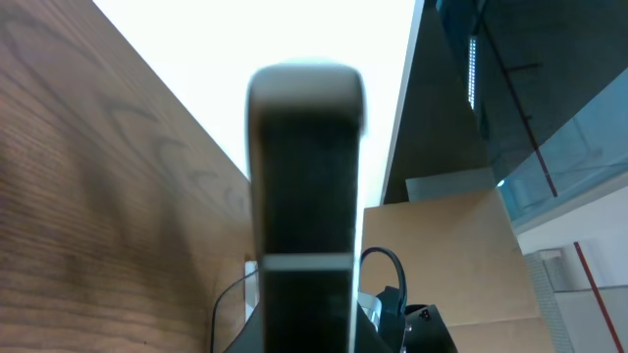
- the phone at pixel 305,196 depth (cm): 4.6
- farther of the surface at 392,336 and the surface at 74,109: surface at 74,109
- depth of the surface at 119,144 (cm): 35.6
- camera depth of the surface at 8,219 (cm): 22.6
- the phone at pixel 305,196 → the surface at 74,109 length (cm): 34.7
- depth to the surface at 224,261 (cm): 60.8
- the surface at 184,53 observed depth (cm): 41.5
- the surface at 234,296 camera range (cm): 62.6
